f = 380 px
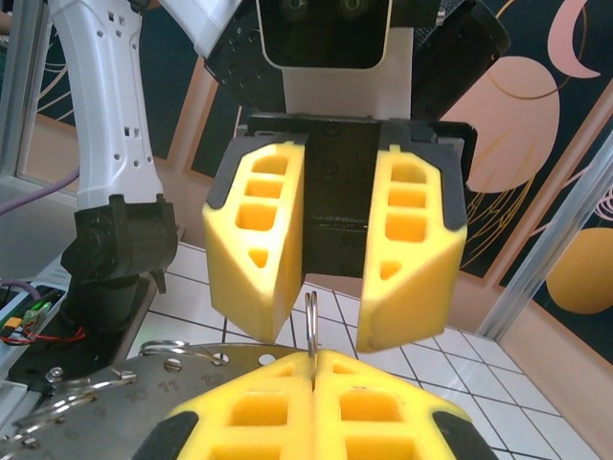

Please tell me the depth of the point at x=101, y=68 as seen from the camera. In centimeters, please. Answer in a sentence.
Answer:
The point at x=101, y=68 sits 32.8 centimetres from the camera.
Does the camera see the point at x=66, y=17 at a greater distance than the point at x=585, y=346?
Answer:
no
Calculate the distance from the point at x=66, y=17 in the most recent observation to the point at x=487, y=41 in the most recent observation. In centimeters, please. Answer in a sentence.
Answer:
Going straight from the point at x=66, y=17 in the most recent observation to the point at x=487, y=41 in the most recent observation covers 34.1 centimetres.
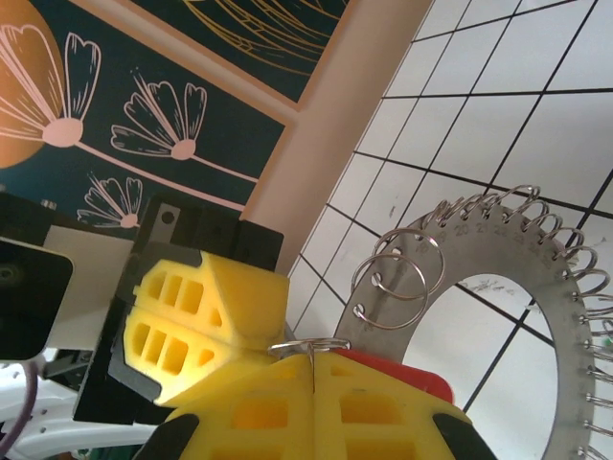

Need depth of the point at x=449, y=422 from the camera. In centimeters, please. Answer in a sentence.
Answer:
The depth of the point at x=449, y=422 is 6.0 centimetres.
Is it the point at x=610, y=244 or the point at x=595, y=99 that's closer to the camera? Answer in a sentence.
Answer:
In this photo, of the point at x=610, y=244 and the point at x=595, y=99, the one closer to the camera is the point at x=610, y=244.
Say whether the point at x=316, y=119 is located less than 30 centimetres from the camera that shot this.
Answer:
no
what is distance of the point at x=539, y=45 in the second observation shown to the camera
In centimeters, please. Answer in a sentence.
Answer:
The camera is separated from the point at x=539, y=45 in the second observation shown by 38.5 centimetres.
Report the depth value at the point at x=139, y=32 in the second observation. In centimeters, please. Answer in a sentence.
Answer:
The z-distance from the camera to the point at x=139, y=32 in the second observation is 54.8 centimetres.
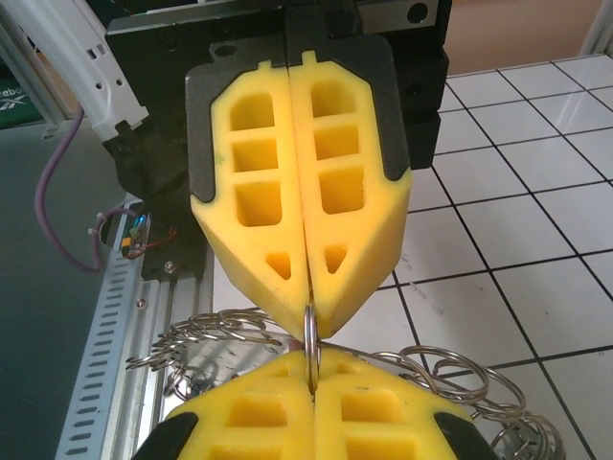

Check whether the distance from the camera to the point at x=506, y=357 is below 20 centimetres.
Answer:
no
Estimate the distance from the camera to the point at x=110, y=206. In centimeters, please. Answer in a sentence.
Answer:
Judging by eye, the point at x=110, y=206 is 51.9 centimetres from the camera.
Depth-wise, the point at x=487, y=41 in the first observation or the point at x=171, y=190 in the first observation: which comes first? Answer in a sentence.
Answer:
Of the point at x=487, y=41 in the first observation and the point at x=171, y=190 in the first observation, the lower depth value goes to the point at x=487, y=41 in the first observation.
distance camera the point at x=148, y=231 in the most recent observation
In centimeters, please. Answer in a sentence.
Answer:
The range from the camera to the point at x=148, y=231 in the most recent observation is 46.9 centimetres.
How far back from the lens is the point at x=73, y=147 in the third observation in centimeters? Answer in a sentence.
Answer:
From where the picture was taken, the point at x=73, y=147 in the third observation is about 62.4 centimetres away.
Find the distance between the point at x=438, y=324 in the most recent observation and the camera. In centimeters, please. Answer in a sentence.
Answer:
The camera is separated from the point at x=438, y=324 in the most recent observation by 36.8 centimetres.
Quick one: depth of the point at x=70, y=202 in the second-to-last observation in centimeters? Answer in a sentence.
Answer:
The point at x=70, y=202 in the second-to-last observation appears at a camera distance of 58.1 centimetres.
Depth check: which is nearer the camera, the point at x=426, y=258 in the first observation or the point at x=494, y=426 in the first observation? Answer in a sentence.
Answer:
Comparing how far the point at x=426, y=258 in the first observation and the point at x=494, y=426 in the first observation are from the camera, the nearer is the point at x=426, y=258 in the first observation.
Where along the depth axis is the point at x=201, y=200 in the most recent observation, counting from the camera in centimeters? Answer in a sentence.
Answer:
The estimated depth of the point at x=201, y=200 in the most recent observation from the camera is 8.6 centimetres.
